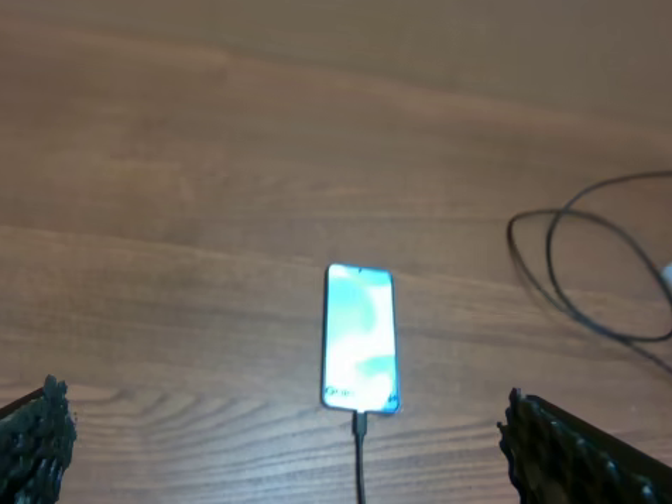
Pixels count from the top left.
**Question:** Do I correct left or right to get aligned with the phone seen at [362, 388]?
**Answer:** I'm going with right.

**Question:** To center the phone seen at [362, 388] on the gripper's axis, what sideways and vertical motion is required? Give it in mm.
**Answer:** Go 67 millimeters right and 241 millimeters down.

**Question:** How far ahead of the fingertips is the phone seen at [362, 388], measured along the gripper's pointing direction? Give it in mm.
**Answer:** Something like 267 millimeters.

